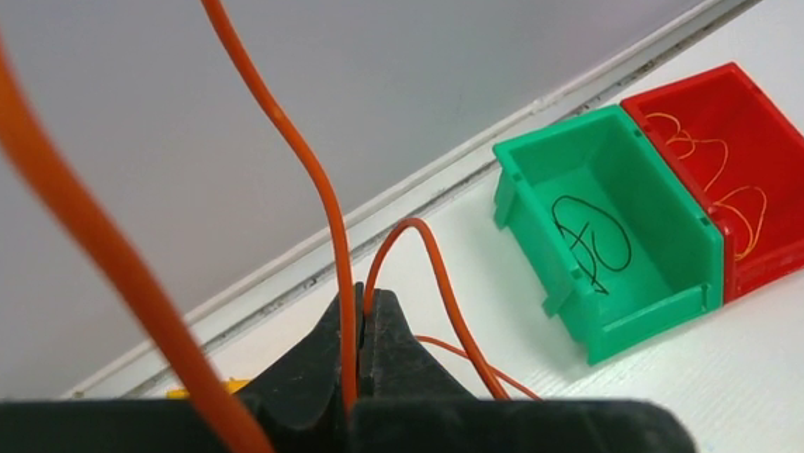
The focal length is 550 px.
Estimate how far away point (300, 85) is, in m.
0.34
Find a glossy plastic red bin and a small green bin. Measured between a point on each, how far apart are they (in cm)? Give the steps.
Glossy plastic red bin: pixel (766, 187), depth ≈ 48.1 cm
Small green bin: pixel (626, 253), depth ≈ 48.0 cm
Gap across the image ≈ 13.9 cm
Depth gap = 48.1 − 48.0 = 0.1 cm
Straight-line distance = √(gap across the image² + depth gap²) = √(13.9² + 0.1²) = 13.9 cm
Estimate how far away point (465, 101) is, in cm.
48.6
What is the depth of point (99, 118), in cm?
27.4
